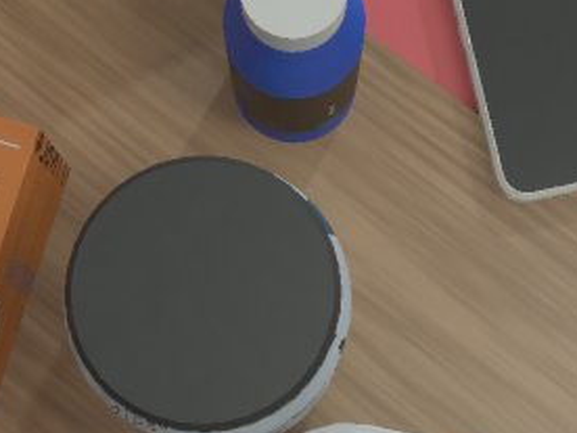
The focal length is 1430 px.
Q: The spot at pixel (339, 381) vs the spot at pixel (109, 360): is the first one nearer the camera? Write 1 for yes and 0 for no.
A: 0
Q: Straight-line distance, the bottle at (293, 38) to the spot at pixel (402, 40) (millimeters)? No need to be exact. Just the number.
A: 115
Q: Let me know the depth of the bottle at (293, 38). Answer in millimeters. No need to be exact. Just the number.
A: 396
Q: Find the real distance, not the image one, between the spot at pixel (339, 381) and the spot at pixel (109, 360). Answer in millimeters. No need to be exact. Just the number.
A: 126
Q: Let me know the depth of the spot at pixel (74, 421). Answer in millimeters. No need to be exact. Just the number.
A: 479
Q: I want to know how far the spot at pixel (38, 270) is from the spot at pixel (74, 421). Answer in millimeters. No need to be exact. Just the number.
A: 53
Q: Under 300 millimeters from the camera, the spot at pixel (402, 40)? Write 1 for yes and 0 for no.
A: 0
